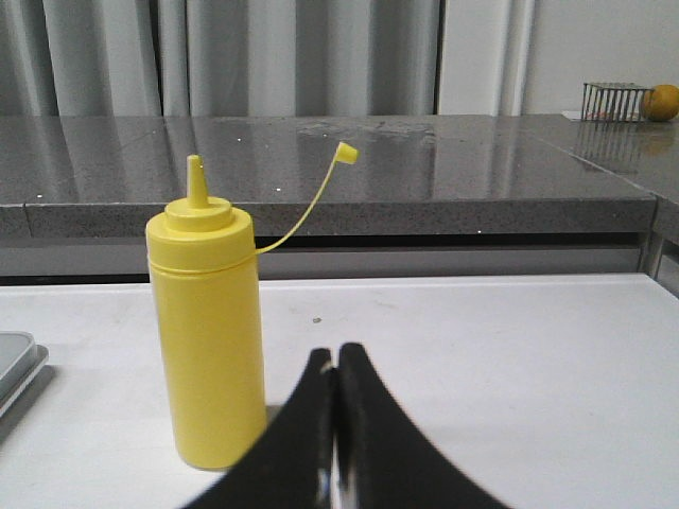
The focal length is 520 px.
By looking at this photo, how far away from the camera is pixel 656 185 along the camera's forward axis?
62.7cm

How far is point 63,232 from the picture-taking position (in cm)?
57.0

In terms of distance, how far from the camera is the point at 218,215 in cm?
29.4

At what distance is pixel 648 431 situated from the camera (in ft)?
1.243

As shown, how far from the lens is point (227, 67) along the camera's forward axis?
1.145 meters

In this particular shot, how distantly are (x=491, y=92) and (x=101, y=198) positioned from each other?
86.1 cm

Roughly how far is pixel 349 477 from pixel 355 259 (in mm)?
523

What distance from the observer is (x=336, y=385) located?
0.094 m

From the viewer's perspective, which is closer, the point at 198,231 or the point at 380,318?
the point at 198,231

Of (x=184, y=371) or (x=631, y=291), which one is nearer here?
(x=184, y=371)

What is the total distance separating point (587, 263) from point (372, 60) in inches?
27.06

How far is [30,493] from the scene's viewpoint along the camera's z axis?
33.0cm

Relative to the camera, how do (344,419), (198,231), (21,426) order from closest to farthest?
(344,419) → (198,231) → (21,426)

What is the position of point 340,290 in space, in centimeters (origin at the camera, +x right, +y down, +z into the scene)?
(0.4, 5.4, 58.8)

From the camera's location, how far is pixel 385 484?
0.214ft

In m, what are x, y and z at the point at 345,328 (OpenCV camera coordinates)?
(0.009, 0.085, 0.514)

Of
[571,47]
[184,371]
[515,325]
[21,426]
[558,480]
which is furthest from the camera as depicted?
[571,47]

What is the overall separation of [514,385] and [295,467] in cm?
39.9

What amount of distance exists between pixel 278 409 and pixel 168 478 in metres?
0.093

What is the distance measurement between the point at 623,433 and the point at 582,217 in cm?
26.9

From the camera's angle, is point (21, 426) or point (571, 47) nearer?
point (21, 426)

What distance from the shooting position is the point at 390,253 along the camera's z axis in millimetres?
606

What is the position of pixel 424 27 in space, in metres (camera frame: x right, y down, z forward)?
(0.185, -0.449, 1.097)
